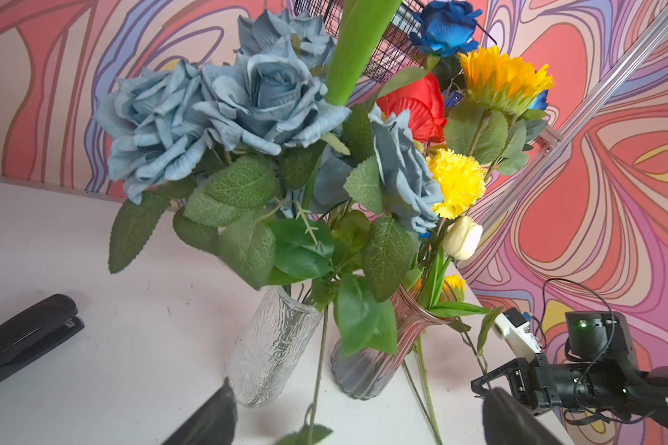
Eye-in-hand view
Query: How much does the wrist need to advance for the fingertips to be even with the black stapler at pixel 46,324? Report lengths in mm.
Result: 168
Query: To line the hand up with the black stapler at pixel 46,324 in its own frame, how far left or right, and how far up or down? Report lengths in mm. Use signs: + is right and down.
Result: -328, 120
